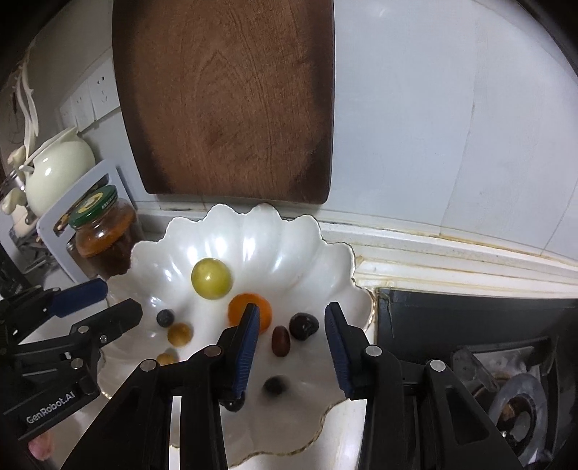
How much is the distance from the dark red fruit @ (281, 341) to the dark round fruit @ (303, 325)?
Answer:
About 26 millimetres, straight-line.
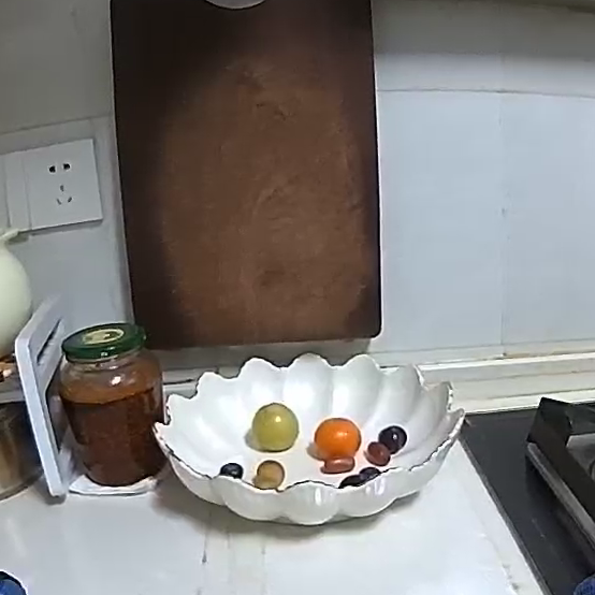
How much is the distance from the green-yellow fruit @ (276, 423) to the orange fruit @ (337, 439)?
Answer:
About 66 millimetres, straight-line.
